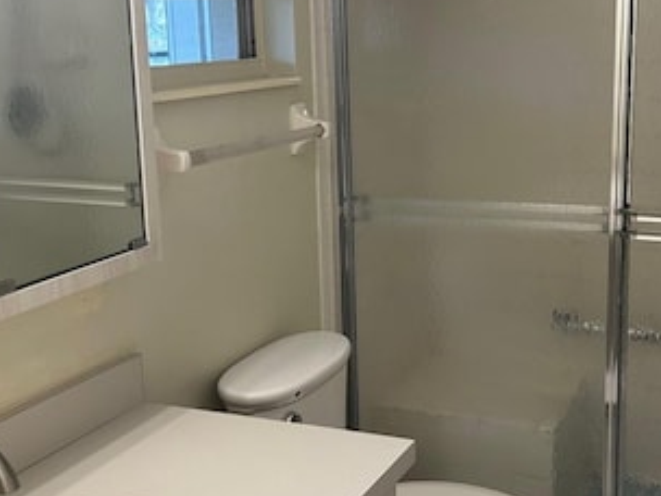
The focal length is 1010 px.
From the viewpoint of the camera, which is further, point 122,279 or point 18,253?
point 122,279

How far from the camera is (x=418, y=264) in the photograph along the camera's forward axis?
9.02 ft

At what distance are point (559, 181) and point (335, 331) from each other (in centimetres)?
74

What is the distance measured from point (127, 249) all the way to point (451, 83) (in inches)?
46.2

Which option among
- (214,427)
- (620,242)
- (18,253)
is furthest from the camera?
(620,242)

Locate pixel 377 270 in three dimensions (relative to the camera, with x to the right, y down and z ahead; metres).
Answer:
(0.13, 0.06, 2.78)

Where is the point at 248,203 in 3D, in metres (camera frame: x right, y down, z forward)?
(-0.19, -0.10, 2.38)

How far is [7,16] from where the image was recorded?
1560mm

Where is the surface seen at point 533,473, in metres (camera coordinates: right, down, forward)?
(0.55, 0.61, 2.72)

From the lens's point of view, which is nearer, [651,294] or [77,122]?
[77,122]

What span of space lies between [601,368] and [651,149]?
578mm

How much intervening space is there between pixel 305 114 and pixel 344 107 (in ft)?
0.55

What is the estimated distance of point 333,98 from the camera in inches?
105

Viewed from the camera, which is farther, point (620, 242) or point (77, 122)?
point (620, 242)

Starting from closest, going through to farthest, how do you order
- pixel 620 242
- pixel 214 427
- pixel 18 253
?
pixel 18 253 → pixel 214 427 → pixel 620 242

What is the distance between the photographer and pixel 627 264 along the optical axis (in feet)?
8.11

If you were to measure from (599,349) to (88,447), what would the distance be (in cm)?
135

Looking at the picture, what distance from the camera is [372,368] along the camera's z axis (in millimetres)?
2847

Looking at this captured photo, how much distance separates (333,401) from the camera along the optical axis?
240cm

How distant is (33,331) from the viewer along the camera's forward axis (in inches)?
68.3

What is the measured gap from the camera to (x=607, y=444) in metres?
2.58

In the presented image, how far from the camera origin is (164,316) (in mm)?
2081

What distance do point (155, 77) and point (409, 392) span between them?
3.92ft
